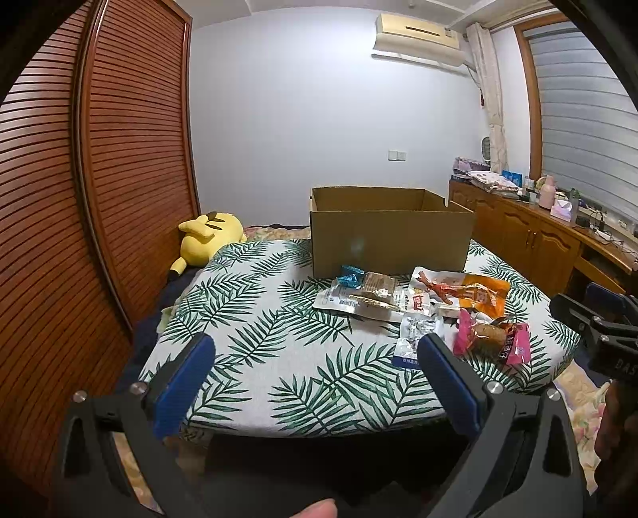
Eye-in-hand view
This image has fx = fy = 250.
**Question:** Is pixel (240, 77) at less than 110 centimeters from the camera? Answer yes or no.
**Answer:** no

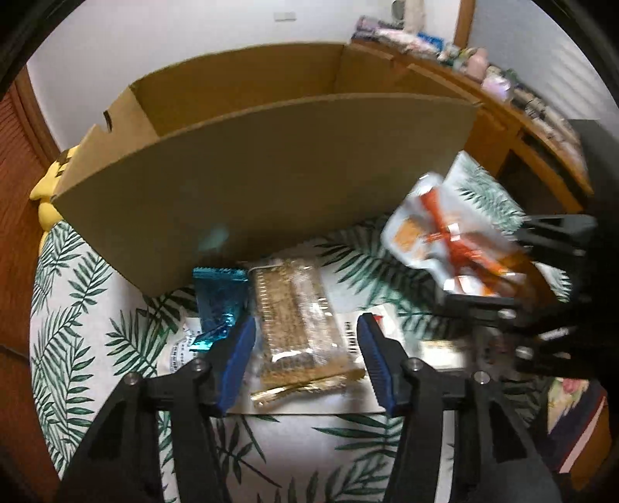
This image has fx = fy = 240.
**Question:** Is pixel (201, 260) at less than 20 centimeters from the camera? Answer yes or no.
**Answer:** yes

